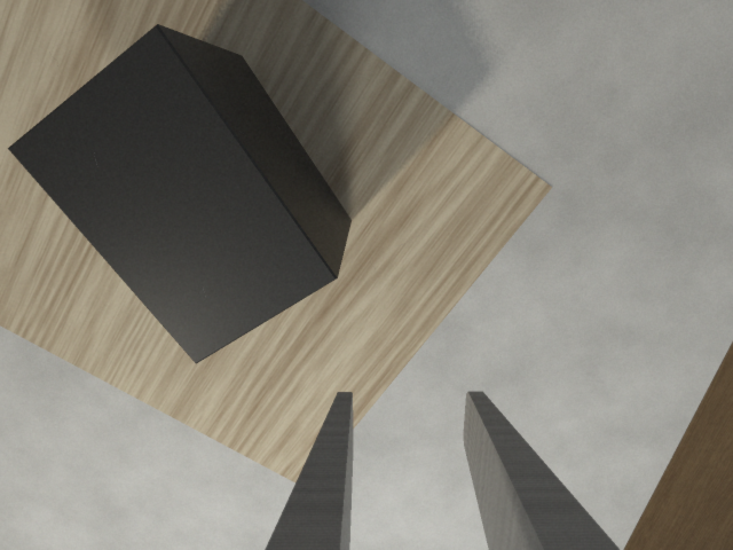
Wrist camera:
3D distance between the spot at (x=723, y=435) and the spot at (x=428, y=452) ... 131 cm
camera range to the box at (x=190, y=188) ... 17 cm
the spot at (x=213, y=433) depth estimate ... 33 cm
